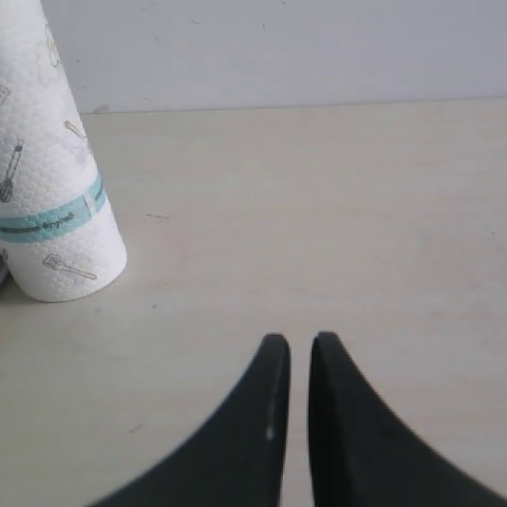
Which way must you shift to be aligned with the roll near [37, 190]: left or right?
left
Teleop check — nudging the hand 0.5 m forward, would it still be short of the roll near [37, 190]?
no
